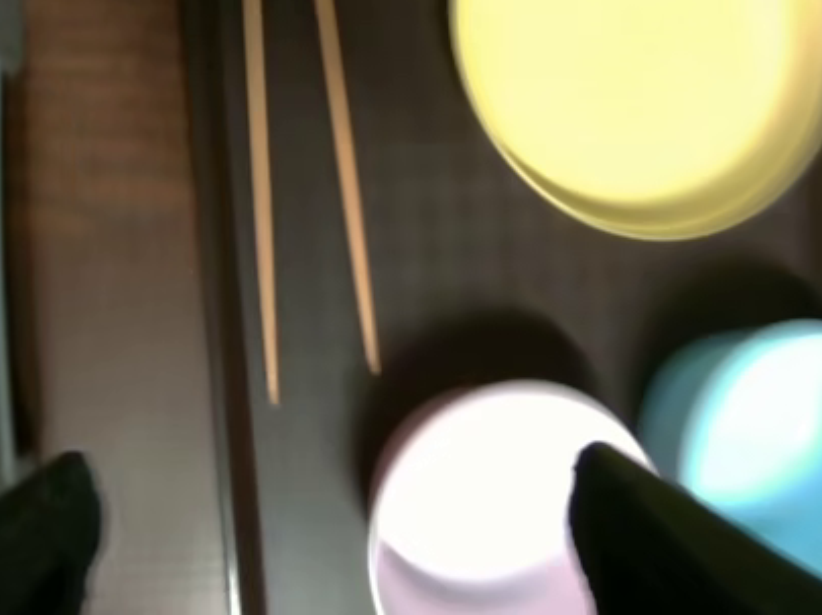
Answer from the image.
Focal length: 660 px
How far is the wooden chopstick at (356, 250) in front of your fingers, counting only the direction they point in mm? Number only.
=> 178
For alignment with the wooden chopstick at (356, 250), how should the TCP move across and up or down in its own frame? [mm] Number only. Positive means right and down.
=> 14, 49
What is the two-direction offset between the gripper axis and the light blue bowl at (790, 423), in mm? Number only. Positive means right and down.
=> 218, 134
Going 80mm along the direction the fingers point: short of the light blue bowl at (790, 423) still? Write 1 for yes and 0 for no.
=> 1
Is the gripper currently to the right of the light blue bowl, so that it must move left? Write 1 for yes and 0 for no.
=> 0
